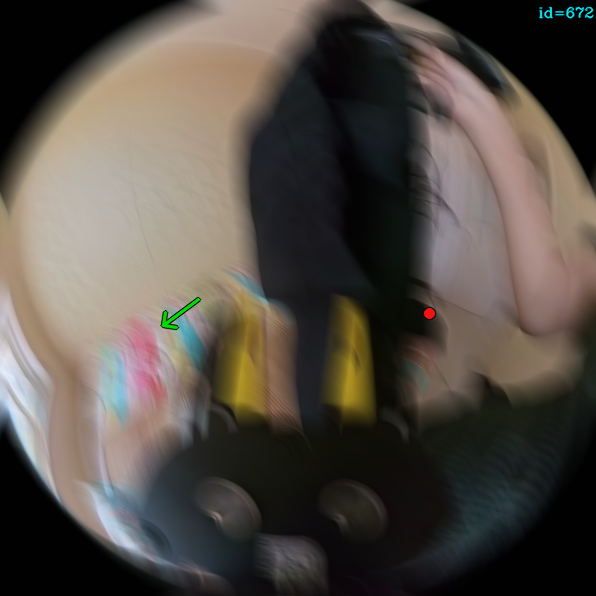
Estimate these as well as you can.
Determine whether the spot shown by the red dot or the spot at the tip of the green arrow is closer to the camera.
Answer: the spot shown by the red dot
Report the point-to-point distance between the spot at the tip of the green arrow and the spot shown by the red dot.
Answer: roughly 174.8 centimetres
